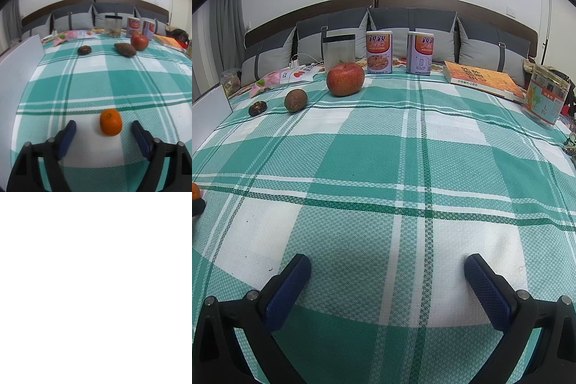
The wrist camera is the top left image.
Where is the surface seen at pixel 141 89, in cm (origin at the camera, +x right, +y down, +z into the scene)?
(8.3, -1.2, 15.3)

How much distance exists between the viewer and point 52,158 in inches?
2.02

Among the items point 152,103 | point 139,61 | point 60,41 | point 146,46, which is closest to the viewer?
point 152,103

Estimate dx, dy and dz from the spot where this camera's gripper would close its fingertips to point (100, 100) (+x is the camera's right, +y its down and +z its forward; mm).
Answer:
(-3, -31, 16)

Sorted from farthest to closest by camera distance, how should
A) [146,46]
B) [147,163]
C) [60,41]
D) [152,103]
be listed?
[60,41] > [146,46] > [152,103] > [147,163]

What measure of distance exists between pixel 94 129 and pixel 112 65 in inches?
6.11

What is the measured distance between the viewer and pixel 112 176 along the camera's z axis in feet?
0.244

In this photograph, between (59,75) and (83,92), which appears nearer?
(83,92)

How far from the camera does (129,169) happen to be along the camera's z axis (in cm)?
7.7

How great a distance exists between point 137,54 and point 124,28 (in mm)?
1043

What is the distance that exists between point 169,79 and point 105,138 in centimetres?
20.2

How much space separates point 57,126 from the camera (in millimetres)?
122

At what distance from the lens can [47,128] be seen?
0.392ft

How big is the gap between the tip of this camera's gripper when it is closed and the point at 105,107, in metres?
0.021

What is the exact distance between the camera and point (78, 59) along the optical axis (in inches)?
9.31

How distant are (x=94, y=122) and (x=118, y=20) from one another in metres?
0.428

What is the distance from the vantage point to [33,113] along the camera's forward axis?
13.7cm

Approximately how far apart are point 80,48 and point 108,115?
233mm

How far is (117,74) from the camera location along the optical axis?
183mm

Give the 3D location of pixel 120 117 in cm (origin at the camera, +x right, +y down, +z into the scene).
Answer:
(2.6, 2.4, 9.6)

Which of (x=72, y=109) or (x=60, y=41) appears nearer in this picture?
(x=72, y=109)

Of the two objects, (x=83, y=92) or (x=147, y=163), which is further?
(x=83, y=92)

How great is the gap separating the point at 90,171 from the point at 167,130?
12.3cm

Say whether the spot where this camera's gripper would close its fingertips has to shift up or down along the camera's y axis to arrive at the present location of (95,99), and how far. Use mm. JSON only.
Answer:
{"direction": "up", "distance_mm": 32}

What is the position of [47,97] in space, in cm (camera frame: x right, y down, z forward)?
(-9.5, 0.2, 15.9)

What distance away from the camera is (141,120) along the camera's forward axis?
11.6 cm

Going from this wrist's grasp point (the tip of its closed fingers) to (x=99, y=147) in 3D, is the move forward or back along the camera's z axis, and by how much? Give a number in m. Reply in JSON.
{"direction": "back", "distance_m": 0.029}
